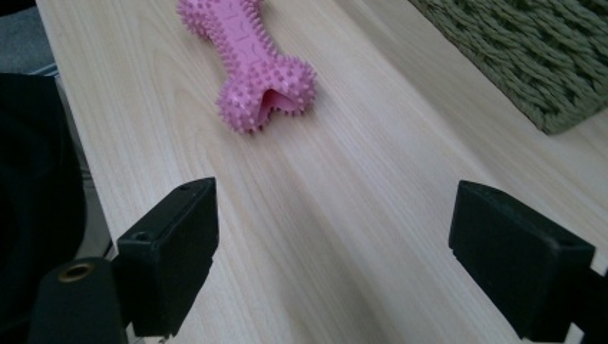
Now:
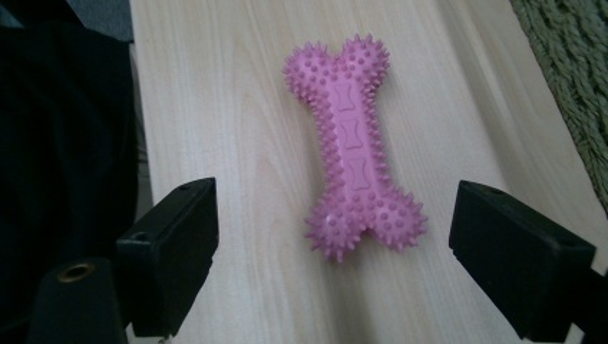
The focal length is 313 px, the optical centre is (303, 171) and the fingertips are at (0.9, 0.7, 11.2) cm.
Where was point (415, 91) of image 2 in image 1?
[293, 12]
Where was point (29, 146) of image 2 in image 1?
out of view
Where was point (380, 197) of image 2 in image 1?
[271, 63]
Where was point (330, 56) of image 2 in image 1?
out of view
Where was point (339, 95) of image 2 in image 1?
[223, 10]
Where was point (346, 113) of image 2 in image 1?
[231, 19]
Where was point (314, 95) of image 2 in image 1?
[205, 19]
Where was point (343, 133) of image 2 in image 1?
[231, 32]
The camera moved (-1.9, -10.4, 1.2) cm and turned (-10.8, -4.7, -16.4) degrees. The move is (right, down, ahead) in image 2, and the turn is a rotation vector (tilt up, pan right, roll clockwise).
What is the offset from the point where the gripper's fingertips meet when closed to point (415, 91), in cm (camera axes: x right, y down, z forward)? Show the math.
Same point in image 1: (293, 12)
Lens distortion: small
Corrected for the turn = (293, 12) rotated by (10.8, 4.7, 16.4) degrees = (379, -64)
Shift in y = -64 - 91 = -155 px
Pixels from centre = -64 - 171 = -235 px
Depth = (focal length * move down - pixels from centre * move ahead) / shift = (313 * (-10.4) - (-235) * 1.2) / (-155) = (-3255.2 - (-282)) / (-155) = -2973.2 / (-155) = 19.2 cm
Right of the camera = (x - centre x) * depth / focal length = (415 - 303) * 19.2 / 313 = 6.9 cm
Down from the camera = (y - centre y) * depth / focal length = (91 - 171) * 19.2 / 313 = -4.9 cm
Offset = (right, down, depth) - fingertips = (6.9, -4.9, 19.2) - (0.9, 0.7, 11.2) = (6.0, -5.6, 8.0) cm
Between the fingers? no
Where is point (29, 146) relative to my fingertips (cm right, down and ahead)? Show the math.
Same point in image 1: out of view, so can't triangulate
Depth by eye: about 23.3 cm
Right of the camera: about -20.6 cm
Down from the camera: about -1.9 cm
Offset = (right, down, depth) - fingertips = (-20.6, -1.9, 23.3) - (0.9, 0.7, 11.2) = (-21.5, -2.6, 12.1) cm
Between the fingers? no
